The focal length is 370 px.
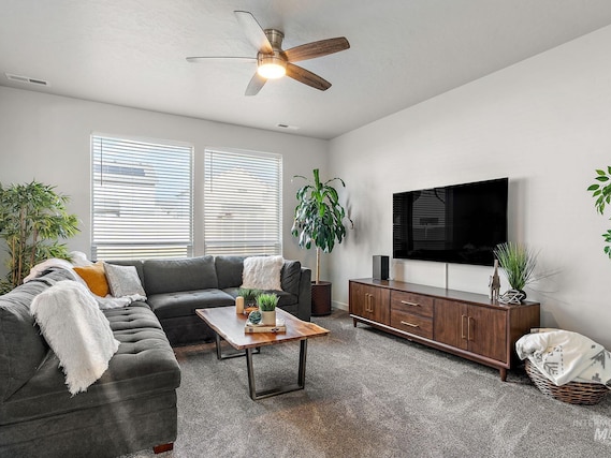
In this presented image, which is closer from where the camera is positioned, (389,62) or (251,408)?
(251,408)

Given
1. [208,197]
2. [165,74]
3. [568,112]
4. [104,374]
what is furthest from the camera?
[208,197]

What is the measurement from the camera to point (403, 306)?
3808 millimetres

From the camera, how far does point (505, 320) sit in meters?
2.85

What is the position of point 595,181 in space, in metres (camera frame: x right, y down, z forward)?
(2.24, -0.36, 2.81)

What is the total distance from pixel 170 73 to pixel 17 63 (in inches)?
53.0

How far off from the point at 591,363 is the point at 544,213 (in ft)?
4.06

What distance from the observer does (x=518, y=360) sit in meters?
2.95

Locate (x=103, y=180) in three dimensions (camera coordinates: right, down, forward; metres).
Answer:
(-2.47, -0.59, 4.47)

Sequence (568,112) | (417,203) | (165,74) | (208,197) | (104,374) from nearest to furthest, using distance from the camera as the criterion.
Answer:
(104,374) < (568,112) < (165,74) < (417,203) < (208,197)

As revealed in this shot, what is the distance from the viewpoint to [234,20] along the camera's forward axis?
265 cm

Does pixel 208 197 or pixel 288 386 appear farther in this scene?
pixel 208 197

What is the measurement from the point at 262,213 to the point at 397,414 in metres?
3.77

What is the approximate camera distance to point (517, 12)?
2539mm

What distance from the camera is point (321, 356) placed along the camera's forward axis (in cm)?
342

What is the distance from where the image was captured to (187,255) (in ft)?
16.5

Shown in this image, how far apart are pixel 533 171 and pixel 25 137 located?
519cm

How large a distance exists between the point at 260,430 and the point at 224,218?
351 cm

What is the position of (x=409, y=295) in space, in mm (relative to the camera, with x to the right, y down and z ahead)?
(1064, 680, 3730)

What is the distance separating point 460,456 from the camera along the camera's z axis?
1.91 meters

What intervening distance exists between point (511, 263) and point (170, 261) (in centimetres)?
369

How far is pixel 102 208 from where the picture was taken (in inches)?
176

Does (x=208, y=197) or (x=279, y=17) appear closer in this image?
(x=279, y=17)
